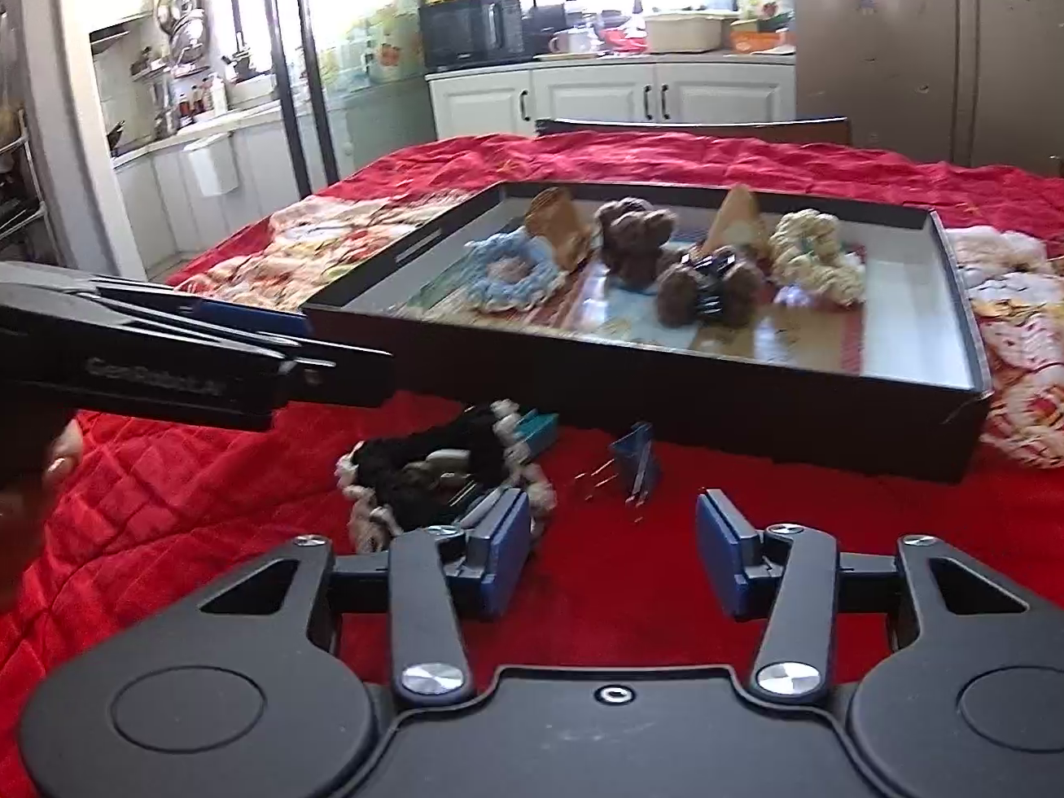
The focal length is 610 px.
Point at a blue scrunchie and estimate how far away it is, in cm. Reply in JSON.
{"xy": [492, 295], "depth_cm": 33.0}
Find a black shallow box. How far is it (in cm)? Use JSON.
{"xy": [912, 413], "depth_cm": 19.3}
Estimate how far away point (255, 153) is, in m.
2.348
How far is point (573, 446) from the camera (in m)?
0.244
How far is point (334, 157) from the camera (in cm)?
185.7
